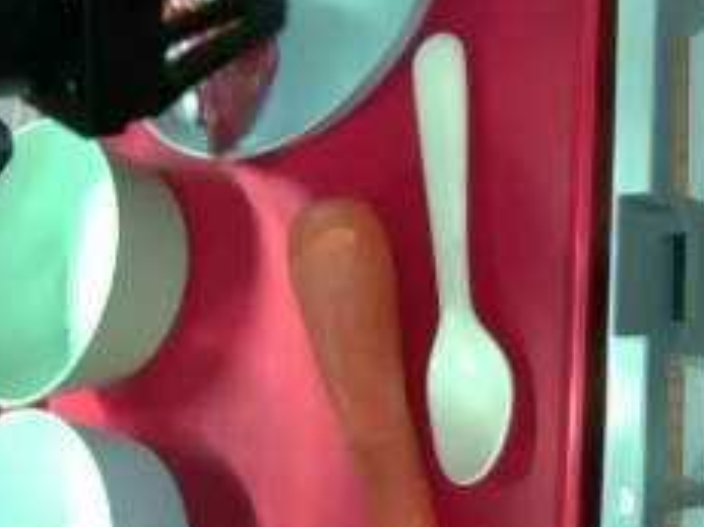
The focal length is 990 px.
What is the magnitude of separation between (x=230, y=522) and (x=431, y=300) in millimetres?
125

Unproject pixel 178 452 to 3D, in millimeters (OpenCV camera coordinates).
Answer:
(-68, 76, 422)

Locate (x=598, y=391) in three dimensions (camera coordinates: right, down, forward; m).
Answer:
(0.075, 0.039, 0.292)

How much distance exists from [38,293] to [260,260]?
121 millimetres

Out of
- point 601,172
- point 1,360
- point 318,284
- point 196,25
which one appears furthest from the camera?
point 1,360

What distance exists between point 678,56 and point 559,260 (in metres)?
0.106

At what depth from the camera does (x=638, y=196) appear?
197 mm

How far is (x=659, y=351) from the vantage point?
195 millimetres

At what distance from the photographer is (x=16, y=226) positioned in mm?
473

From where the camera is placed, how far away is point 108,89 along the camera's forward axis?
337 mm

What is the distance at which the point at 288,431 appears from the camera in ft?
1.258

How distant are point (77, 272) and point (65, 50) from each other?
163 mm

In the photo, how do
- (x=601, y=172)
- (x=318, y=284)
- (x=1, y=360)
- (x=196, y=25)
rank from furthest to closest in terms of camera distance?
(x=1, y=360), (x=196, y=25), (x=318, y=284), (x=601, y=172)

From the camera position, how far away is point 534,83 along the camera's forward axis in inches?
13.02

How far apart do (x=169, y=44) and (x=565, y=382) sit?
0.203 metres

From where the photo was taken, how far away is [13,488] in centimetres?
45.2

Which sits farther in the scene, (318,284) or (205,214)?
(205,214)

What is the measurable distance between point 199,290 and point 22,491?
4.59 inches

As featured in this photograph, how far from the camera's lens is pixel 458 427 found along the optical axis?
1.050 ft

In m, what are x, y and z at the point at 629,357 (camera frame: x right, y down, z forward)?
(0.056, 0.019, 0.194)

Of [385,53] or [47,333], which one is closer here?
[385,53]

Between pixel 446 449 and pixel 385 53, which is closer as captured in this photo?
pixel 446 449

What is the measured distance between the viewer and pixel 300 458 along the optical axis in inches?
14.87
